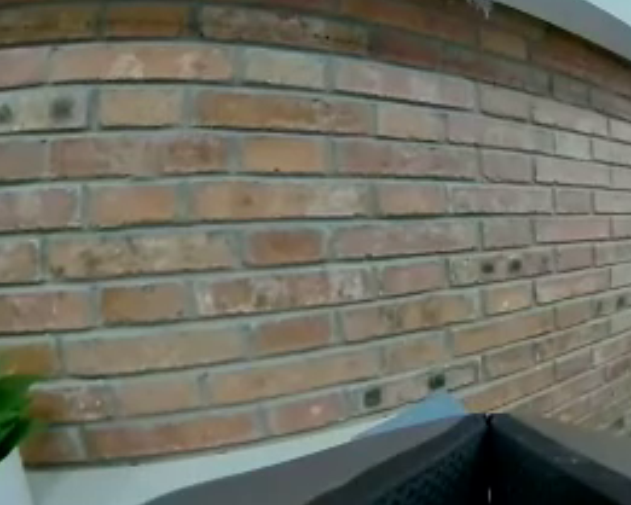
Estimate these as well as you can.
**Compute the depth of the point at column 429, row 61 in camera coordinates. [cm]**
54.0 centimetres.

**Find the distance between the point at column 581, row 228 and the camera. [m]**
0.616 metres.

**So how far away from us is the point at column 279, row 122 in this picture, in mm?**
515 millimetres.

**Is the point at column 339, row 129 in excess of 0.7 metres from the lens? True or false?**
False.

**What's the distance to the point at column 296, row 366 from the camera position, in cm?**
54.2 centimetres.

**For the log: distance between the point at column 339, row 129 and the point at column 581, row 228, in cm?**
53.5 centimetres.

